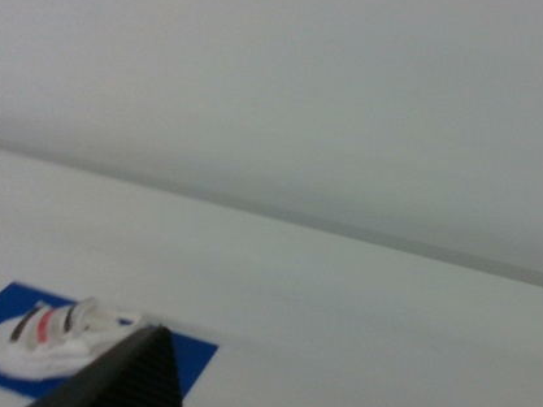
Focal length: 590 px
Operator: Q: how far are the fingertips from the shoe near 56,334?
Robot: 39.4 cm
